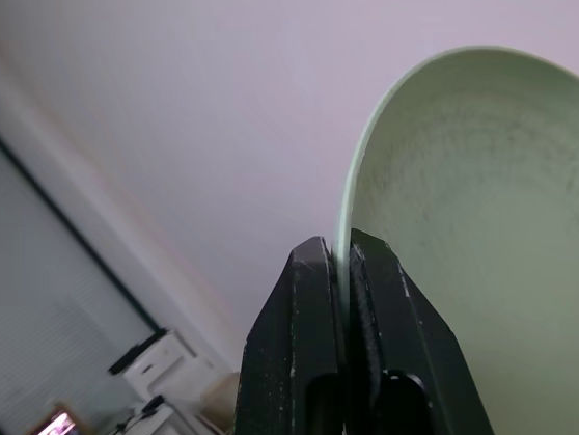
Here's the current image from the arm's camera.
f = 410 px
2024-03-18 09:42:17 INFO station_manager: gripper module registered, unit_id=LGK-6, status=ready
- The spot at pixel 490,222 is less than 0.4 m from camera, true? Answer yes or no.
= yes
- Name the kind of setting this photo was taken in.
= Indoors, in a room
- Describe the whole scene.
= A dark gripper with worn edges holds a pale green, rounded dish by its rim. Behind it is a plain, pale pinkish-white surface, with a grey area on the left. Some blurry white and black equipment and a small lit screen can be seen at the lower left.
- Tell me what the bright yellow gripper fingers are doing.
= The gripper fingers are black, not bright yellow, and they are pinching the rim of a pale green dish.
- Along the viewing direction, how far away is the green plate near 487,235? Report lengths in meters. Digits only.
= 0.147
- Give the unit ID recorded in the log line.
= LGK-6
